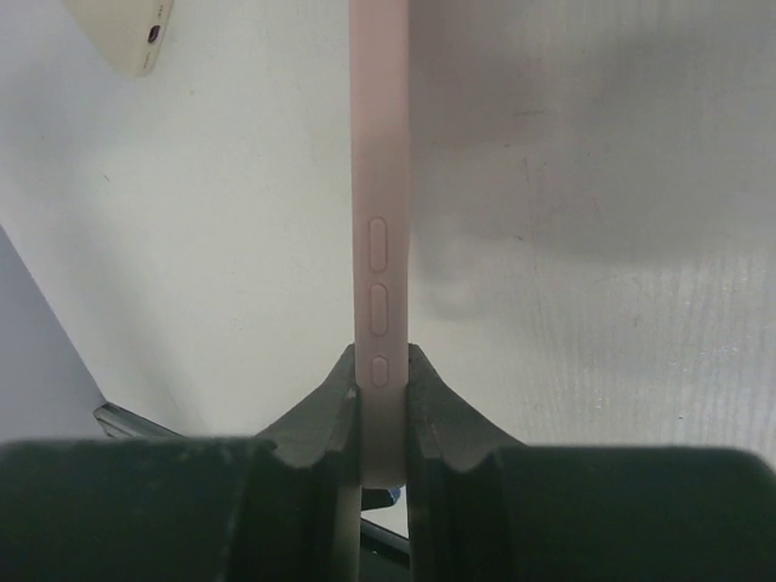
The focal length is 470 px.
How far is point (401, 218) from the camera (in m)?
0.10
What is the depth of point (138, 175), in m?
0.30
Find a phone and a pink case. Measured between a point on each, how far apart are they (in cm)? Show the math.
Phone: at (125, 29), depth ≈ 22.6 cm
Pink case: at (378, 21), depth ≈ 9.2 cm
Difference across the image ≈ 14.6 cm
Depth difference = 22.6 - 9.2 = 13.4 cm
Distance = √(difference across the image² + depth difference²) = √(14.6² + 13.4²) = 19.8 cm
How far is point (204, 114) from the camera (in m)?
0.23
